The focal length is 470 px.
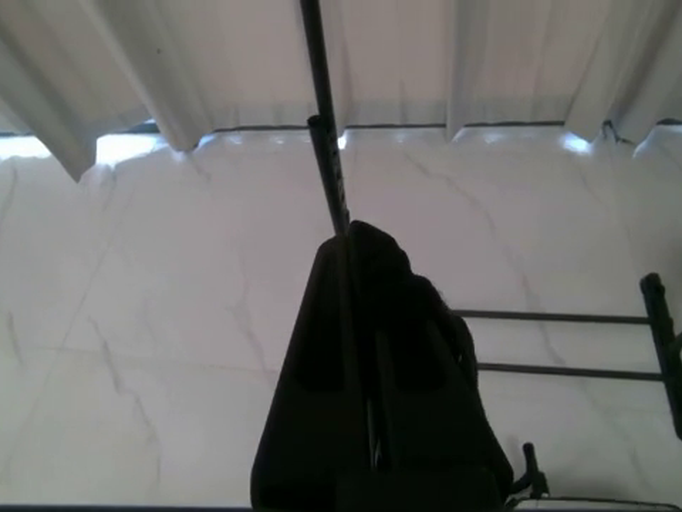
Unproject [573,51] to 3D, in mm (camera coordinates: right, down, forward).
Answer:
(664, -585, 1356)

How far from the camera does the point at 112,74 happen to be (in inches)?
58.84

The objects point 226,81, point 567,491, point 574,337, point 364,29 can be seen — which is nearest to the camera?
point 567,491

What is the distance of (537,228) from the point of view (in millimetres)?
1370

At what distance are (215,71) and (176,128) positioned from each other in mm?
236

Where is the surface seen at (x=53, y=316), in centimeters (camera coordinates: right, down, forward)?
(-89.4, 18.8, 137.0)

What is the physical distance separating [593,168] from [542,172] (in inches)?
5.92

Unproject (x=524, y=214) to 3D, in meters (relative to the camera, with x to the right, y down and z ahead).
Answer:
(0.545, -0.124, 1.401)

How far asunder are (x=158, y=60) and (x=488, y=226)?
3.712 ft

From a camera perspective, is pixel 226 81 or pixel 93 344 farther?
pixel 226 81

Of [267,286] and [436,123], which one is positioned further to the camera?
[436,123]

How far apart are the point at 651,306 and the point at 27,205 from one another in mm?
1997

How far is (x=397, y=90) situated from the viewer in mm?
1530

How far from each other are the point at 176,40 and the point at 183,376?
1018mm

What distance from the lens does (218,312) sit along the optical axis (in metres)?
1.33

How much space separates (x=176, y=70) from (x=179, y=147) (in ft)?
0.90

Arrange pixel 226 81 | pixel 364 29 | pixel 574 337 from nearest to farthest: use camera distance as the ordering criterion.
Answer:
1. pixel 574 337
2. pixel 364 29
3. pixel 226 81

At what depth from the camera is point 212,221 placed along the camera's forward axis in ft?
4.94

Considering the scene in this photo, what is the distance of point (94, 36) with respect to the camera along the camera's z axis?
1.36 meters

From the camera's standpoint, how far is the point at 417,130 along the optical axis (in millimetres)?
1627

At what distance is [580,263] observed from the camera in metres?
1.30

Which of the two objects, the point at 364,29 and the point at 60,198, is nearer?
the point at 364,29

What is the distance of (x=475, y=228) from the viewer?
1.39m
